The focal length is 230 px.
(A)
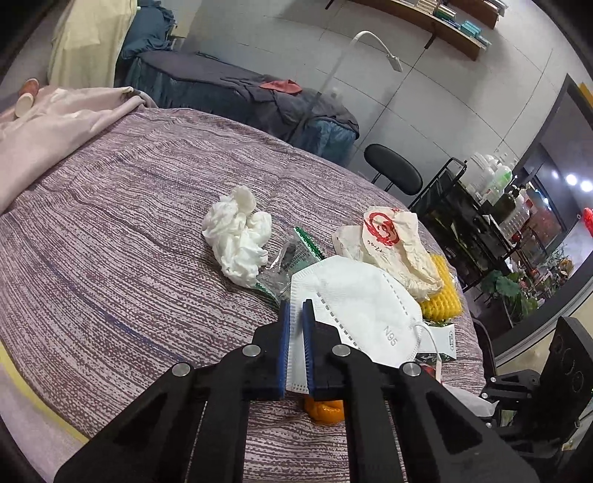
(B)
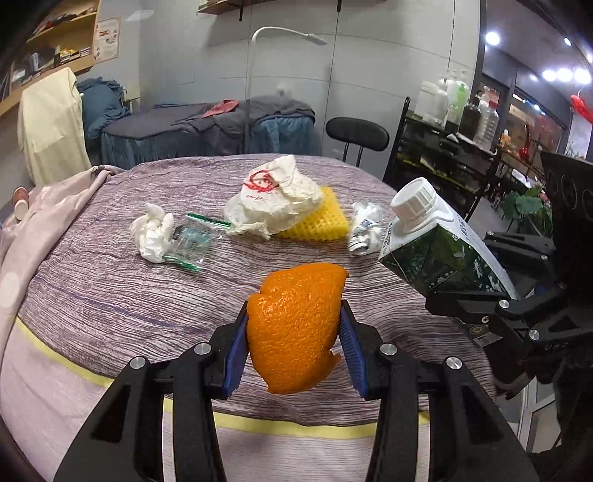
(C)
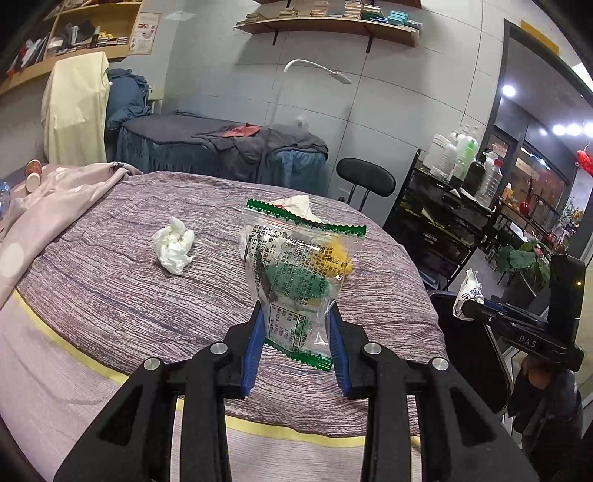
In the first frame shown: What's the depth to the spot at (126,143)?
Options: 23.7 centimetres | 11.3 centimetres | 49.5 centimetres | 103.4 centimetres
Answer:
23.7 centimetres
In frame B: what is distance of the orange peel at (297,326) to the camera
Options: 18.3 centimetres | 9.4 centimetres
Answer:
9.4 centimetres
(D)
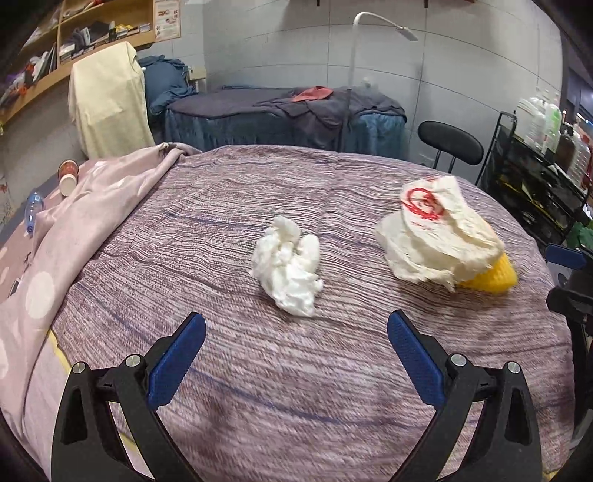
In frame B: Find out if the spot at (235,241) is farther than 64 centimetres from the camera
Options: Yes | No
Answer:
No
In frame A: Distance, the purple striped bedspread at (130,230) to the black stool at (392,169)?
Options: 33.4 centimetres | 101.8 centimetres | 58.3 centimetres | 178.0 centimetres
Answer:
101.8 centimetres
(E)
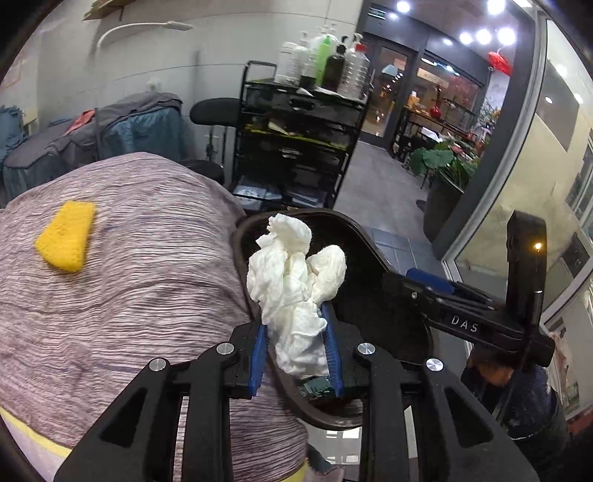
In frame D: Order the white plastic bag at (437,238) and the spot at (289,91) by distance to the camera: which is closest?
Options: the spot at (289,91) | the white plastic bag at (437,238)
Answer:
the white plastic bag at (437,238)
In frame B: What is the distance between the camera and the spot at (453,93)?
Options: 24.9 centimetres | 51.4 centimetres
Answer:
51.4 centimetres
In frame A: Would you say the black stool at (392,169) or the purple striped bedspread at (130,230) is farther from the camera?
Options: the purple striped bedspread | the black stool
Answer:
the black stool
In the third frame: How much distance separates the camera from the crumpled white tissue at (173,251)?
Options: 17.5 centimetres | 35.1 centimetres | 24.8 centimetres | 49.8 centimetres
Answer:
24.8 centimetres
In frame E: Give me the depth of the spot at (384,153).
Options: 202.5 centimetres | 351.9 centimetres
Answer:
351.9 centimetres
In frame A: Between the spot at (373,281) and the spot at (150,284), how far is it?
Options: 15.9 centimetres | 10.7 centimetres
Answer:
15.9 centimetres
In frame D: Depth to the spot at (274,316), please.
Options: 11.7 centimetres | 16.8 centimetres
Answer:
16.8 centimetres
